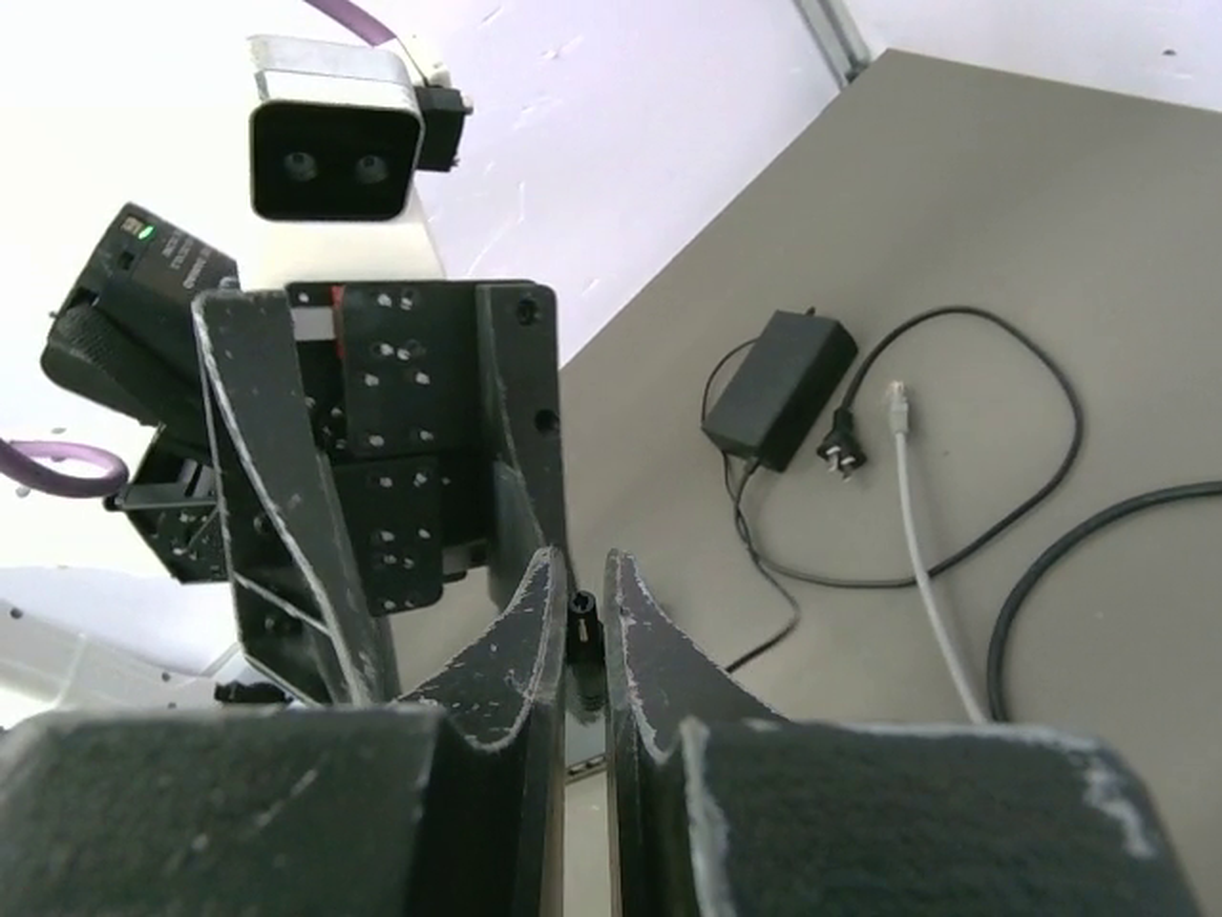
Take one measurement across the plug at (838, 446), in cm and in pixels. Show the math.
Actual size ≈ 3.5 cm
Endpoints: (832, 426), (848, 479)
Size in the image = √((848 − 832)² + (479 − 426)²) = 55 px
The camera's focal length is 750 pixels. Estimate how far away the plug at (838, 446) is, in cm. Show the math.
Distance from the camera = focal length × actual size / size in the image = 750 × 3.5 / 55 = 47.7 cm
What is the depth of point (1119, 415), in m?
0.386
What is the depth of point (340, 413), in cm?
21.0
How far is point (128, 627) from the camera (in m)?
0.841
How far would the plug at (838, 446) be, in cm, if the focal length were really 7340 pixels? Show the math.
Distance from the camera = focal length × actual size / size in the image = 7340 × 3.5 / 55 = 467.1 cm
